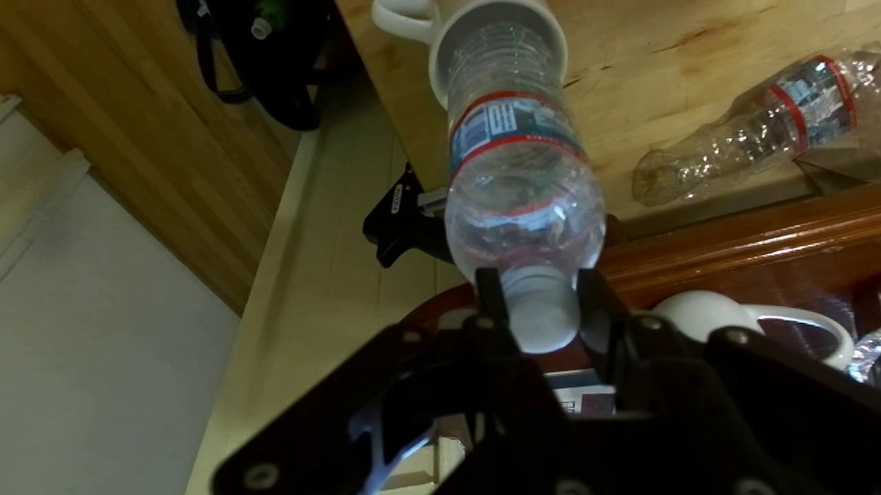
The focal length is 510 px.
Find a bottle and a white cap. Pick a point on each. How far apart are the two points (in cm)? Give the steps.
Bottle: at (524, 217), depth ≈ 17.9 cm
White cap: at (537, 287), depth ≈ 16.1 cm
Difference in the image plane ≈ 2.4 cm
Depth difference = 17.9 - 16.1 = 1.8 cm
Straight-line distance = sqrt(difference in the image plane^2 + depth difference^2) = sqrt(2.4^2 + 1.8^2) = 3.0 cm
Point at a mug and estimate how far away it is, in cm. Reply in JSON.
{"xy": [429, 21], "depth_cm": 30.4}
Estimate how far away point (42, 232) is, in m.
1.309
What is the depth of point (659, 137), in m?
0.447
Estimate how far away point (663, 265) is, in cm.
35.3
